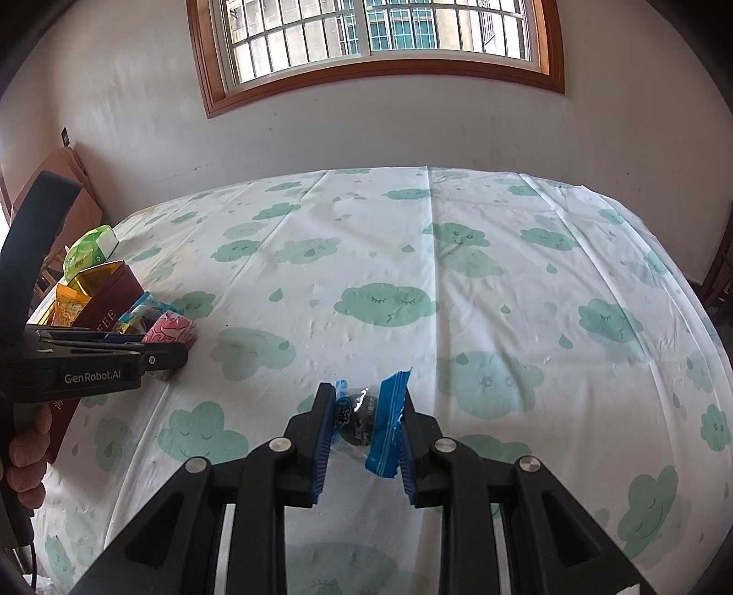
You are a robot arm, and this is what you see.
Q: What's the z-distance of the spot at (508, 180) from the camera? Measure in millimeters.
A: About 378 millimeters.
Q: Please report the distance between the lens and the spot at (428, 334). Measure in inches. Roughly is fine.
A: Looks like 7 inches.
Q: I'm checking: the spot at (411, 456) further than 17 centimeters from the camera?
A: no
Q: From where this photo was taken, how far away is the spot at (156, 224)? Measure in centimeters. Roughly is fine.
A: The spot at (156, 224) sits about 44 centimeters away.
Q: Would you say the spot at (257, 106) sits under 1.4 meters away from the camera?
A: yes
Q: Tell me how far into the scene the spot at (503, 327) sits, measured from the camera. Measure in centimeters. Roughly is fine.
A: That's 17 centimeters.
